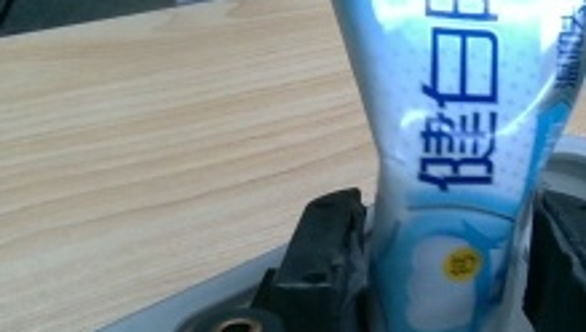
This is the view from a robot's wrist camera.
> Which is nearest the camera out of the spot at pixel (94, 322) and the spot at pixel (309, 282)?
The spot at pixel (309, 282)
> Which is nearest the camera out of the spot at pixel (512, 100) and the spot at pixel (293, 46)?
The spot at pixel (512, 100)
> Which is nearest the camera out of the spot at pixel (509, 247) and the spot at pixel (255, 100)?
The spot at pixel (509, 247)
> Camera-to-spot at pixel (191, 202) range? No need to be exact. Write numbers in words.
Twenty-six centimetres
